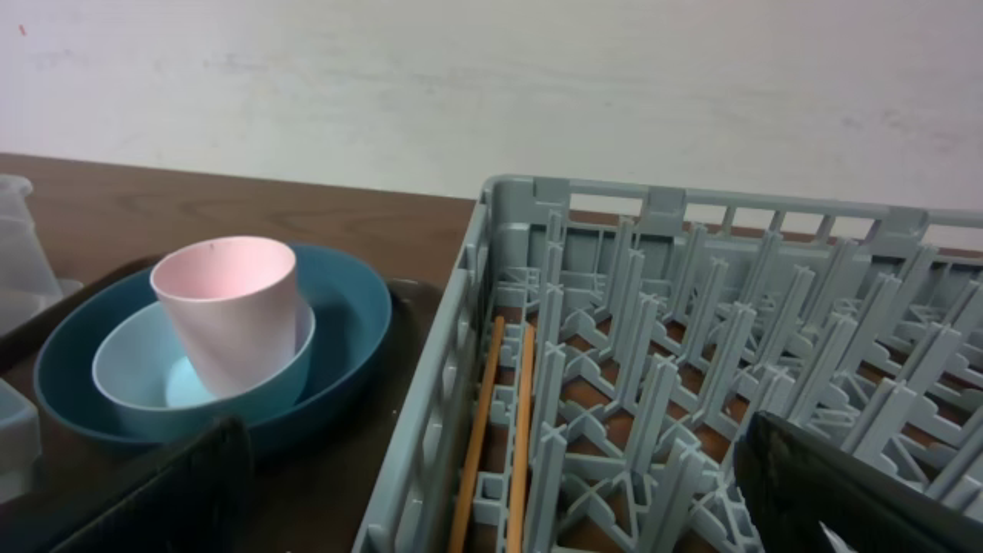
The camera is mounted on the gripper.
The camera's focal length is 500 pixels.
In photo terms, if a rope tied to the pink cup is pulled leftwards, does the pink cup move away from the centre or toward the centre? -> away from the centre
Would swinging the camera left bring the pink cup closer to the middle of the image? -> yes
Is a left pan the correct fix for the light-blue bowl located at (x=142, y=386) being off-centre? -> yes
